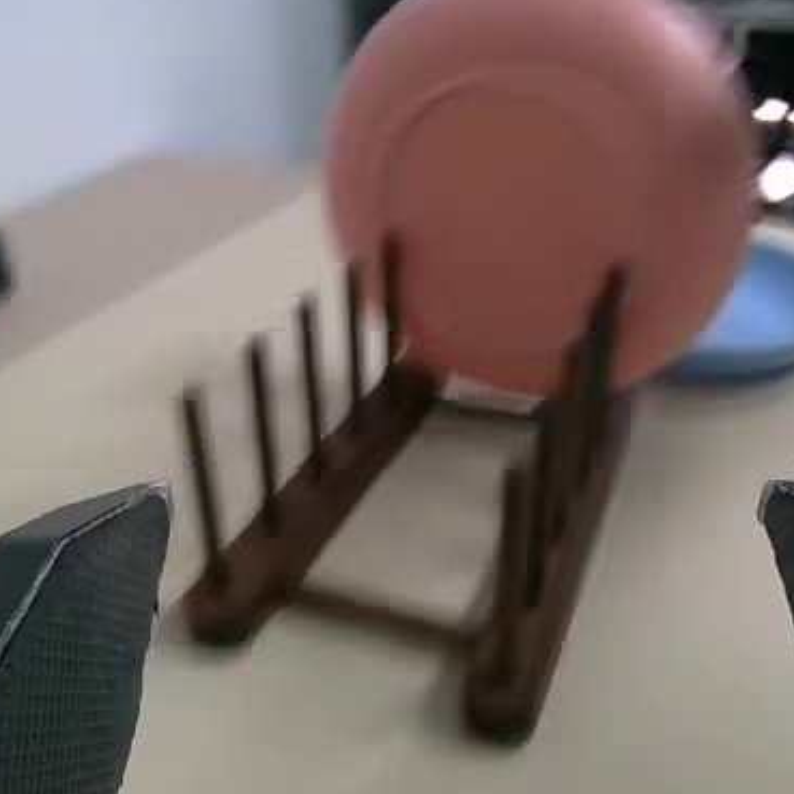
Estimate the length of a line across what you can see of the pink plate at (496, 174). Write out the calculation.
True span ≈ 16.6 cm
Opposite edges: (325, 174), (752, 174)
Span in pixels = 752 - 325 = 427 px
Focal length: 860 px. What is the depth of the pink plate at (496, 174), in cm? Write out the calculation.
Depth = focal length * true span / span in pixels = 860 * 16.6 / 427 = 33.4 cm
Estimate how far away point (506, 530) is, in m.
0.24
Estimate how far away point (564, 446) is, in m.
0.29
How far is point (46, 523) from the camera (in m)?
0.08
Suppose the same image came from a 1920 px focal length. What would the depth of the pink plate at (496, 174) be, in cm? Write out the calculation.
Depth = focal length * true span / span in pixels = 1920 * 16.6 / 427 = 74.6 cm
